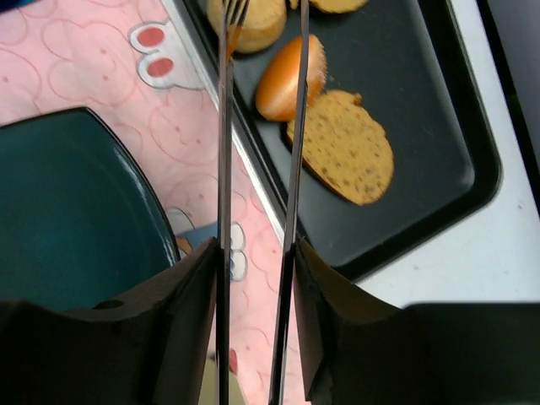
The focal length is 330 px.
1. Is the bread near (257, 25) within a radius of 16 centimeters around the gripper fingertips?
No.
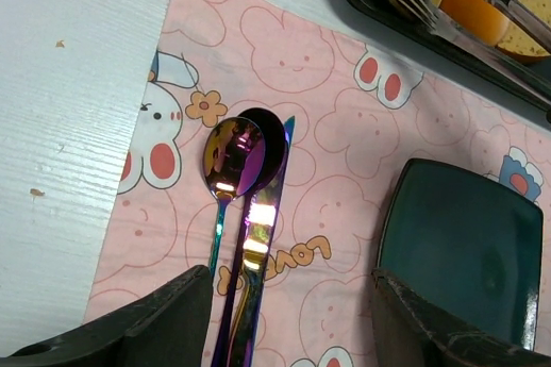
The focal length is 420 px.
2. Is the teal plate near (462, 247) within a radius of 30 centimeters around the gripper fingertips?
Yes.
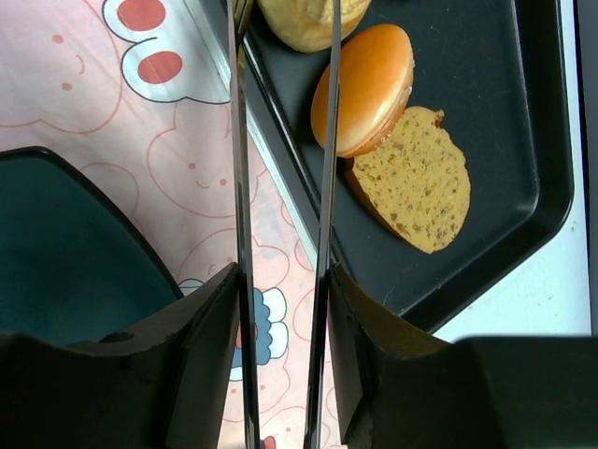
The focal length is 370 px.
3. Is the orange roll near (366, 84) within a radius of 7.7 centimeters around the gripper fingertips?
No.
